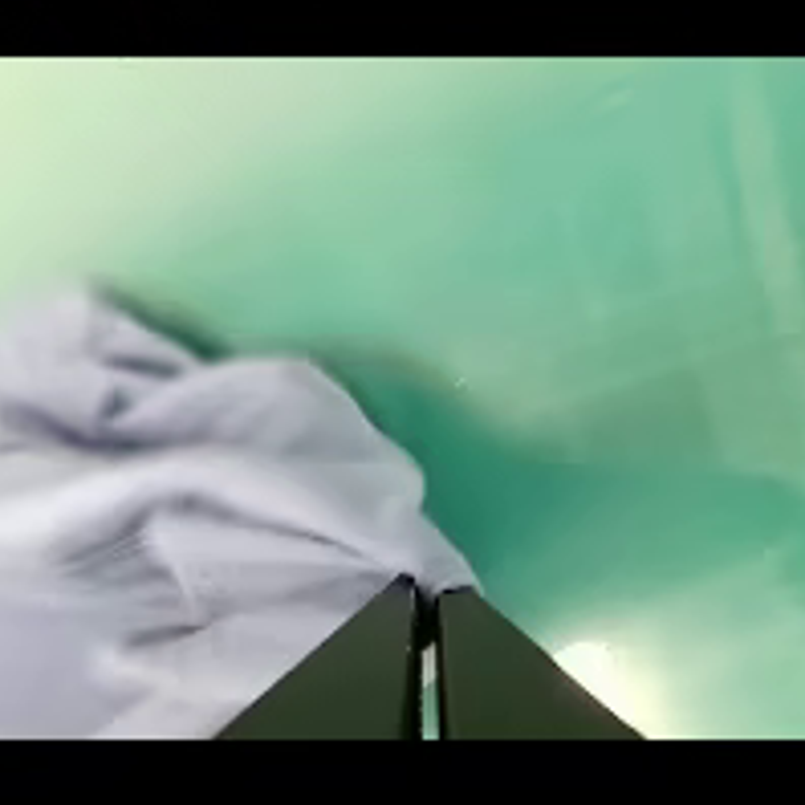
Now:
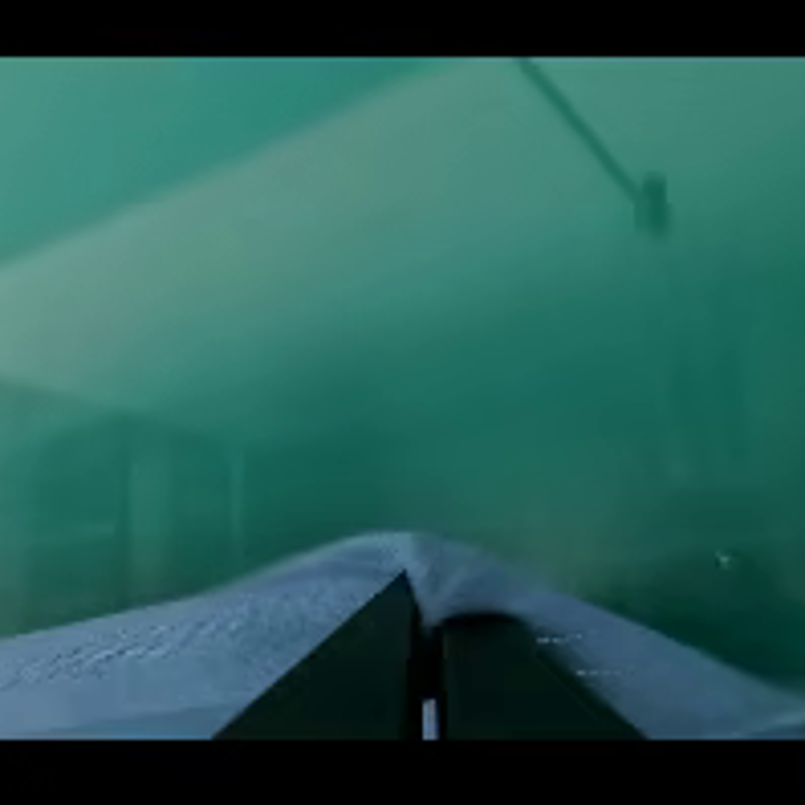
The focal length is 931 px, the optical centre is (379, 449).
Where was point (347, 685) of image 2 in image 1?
on the gripper
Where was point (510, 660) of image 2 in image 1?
on the gripper
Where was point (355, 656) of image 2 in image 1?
on the gripper
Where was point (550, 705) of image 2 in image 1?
on the gripper
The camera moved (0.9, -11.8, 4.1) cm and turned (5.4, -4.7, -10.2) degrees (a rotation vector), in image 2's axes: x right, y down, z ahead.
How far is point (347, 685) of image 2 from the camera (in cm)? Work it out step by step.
Match in image 1: it moves with the camera, so can't triangulate
Depth ≈ 11.7 cm
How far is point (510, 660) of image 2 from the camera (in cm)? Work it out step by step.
Match in image 1: it moves with the camera, so can't triangulate
Depth ≈ 12.5 cm
